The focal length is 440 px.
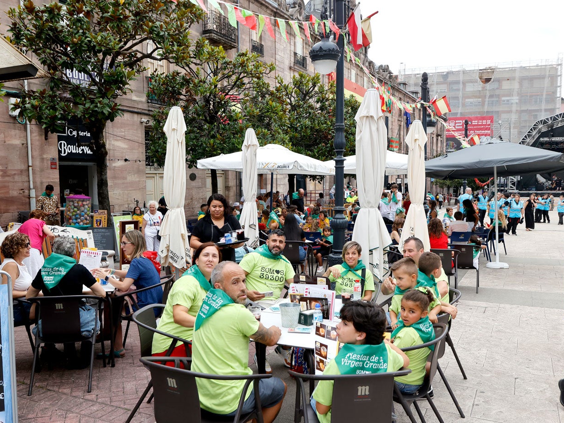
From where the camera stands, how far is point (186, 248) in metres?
6.96

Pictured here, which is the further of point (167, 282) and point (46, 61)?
point (46, 61)

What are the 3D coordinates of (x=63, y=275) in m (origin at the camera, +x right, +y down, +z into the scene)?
(-2.16, 0.63, 4.39)

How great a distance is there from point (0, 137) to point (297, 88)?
12.0 meters

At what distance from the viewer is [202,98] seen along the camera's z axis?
14.2 meters

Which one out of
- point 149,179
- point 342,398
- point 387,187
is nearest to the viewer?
point 342,398

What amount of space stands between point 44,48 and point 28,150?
4107 millimetres

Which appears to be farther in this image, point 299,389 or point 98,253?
point 98,253

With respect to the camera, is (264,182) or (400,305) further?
(264,182)

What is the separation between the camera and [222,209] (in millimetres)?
6213

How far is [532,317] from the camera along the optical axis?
652 centimetres

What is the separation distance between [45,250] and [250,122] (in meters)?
9.28

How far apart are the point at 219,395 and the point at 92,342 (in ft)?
7.13

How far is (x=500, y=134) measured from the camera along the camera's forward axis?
164ft

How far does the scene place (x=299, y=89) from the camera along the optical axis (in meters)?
20.2

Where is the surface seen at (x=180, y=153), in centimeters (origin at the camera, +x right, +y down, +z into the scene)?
(-160, -92, 696)

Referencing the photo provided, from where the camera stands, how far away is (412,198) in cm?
756

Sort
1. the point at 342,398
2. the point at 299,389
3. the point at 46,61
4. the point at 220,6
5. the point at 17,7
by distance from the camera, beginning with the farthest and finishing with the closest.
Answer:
the point at 17,7
the point at 46,61
the point at 220,6
the point at 299,389
the point at 342,398

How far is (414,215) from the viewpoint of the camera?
718cm

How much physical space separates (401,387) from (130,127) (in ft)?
52.1

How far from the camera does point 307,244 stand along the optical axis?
27.2 ft

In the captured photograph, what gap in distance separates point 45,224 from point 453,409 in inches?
279

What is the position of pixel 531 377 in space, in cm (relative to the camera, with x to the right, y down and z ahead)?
(258, 171, 454)
